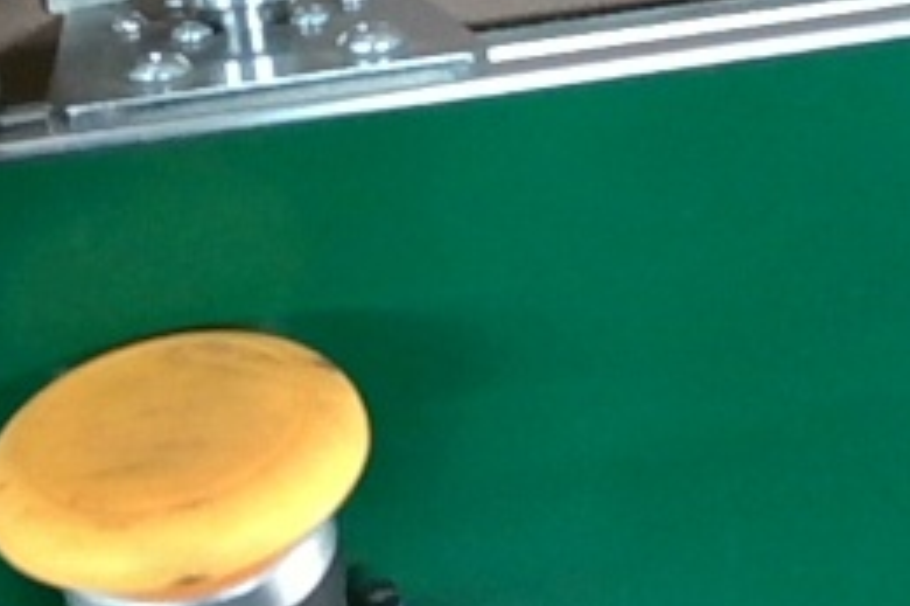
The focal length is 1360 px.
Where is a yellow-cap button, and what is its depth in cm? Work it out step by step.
Location: (173, 464)
Opposite edges: (1, 553), (348, 379)
Size in pixels = √((348 − 1)² + (553 − 379)²) = 388 px
Real size ≈ 3.8 cm
Depth = focal length × real size / size in pixels = 1360 × 3.8 / 388 = 13.3 cm
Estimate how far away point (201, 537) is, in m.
0.12
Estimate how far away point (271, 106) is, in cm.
14.5
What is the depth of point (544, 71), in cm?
14.9
